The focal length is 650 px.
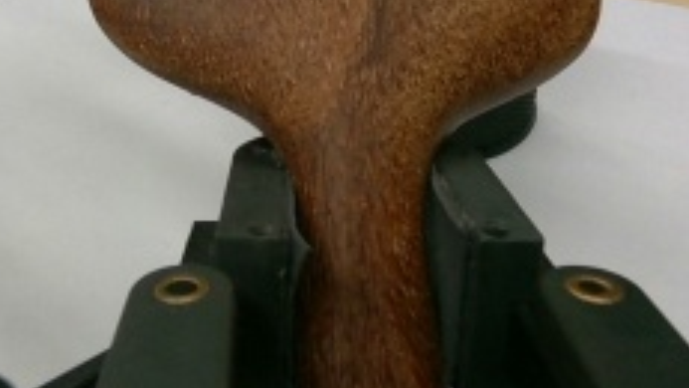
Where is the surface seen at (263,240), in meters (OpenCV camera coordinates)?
(-0.009, 0.005, 0.072)

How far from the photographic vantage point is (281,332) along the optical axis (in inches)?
2.95

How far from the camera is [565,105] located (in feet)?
1.07

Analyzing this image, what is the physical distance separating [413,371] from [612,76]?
11.83 inches

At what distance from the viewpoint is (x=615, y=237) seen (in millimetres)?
263

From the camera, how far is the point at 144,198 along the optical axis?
0.993ft

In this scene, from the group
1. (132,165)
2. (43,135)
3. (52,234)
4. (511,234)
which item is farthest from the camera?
(43,135)

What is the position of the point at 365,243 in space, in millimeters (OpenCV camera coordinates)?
(3, 6, 84)

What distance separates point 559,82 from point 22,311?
0.911ft

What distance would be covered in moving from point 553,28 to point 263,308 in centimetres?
5.6

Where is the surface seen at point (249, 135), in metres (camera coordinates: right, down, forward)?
(-0.050, -0.030, 0.332)

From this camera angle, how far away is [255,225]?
7.5 cm

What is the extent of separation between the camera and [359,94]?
0.285ft

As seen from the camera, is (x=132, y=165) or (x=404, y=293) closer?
(x=404, y=293)

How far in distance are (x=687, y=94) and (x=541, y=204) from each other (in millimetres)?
109

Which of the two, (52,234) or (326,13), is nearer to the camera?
(326,13)

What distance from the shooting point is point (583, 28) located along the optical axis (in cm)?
9.5

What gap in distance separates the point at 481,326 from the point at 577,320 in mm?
12

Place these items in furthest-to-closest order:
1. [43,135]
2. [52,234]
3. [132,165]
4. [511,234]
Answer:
[43,135]
[132,165]
[52,234]
[511,234]

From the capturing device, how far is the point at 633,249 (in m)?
0.26

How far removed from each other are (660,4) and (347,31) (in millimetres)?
363

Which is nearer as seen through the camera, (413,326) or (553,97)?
(413,326)

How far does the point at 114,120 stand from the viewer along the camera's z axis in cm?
35.2
